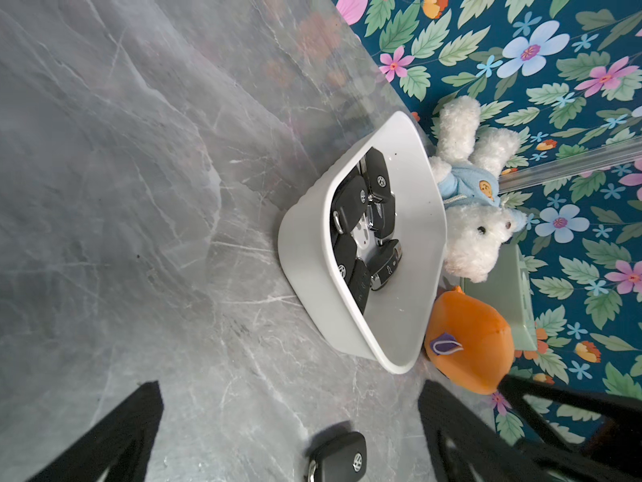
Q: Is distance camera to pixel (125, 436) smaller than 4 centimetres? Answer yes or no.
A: no
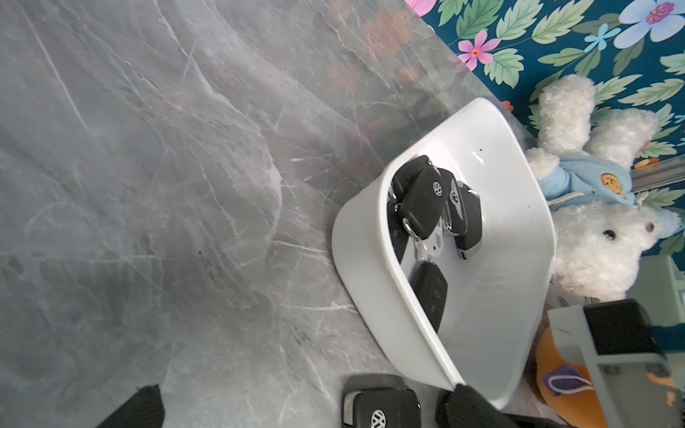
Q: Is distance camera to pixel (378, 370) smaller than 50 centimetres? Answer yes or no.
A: yes
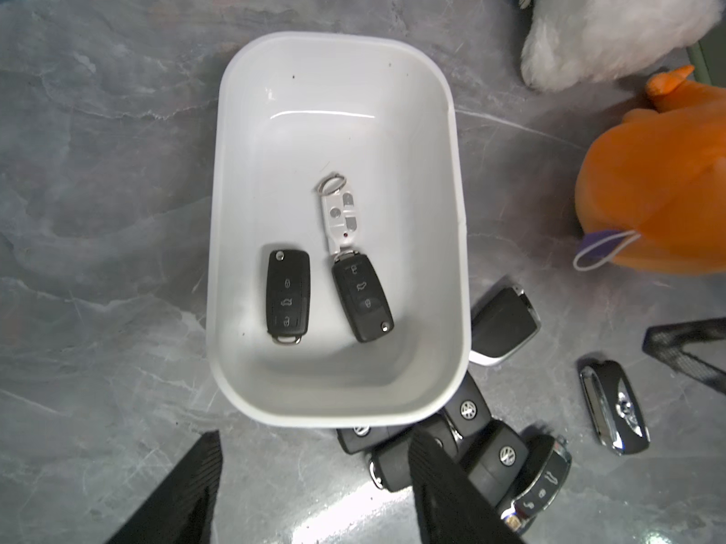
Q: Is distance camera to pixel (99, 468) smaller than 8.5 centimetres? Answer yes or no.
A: no
